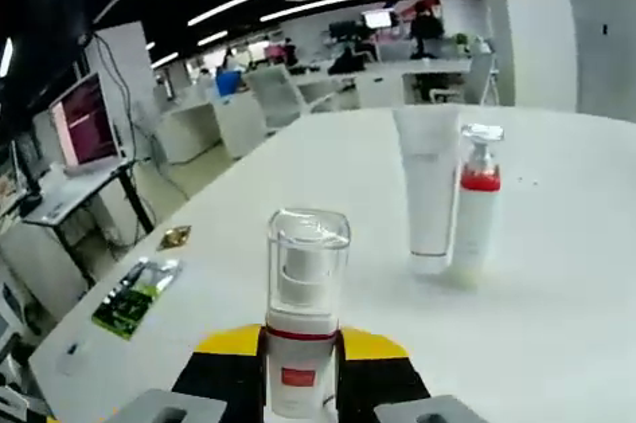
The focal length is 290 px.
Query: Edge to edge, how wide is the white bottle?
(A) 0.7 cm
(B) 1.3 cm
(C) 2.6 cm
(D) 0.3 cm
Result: (C) 2.6 cm
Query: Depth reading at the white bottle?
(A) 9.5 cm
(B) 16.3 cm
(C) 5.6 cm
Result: (A) 9.5 cm
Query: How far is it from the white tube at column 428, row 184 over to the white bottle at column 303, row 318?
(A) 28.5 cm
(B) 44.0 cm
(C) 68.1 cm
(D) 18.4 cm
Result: (D) 18.4 cm
